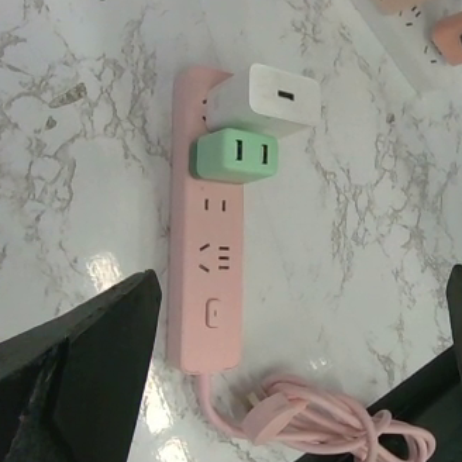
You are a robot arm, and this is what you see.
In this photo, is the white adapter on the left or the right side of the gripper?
left
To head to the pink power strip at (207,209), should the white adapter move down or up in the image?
down
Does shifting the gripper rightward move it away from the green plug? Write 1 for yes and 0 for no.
1
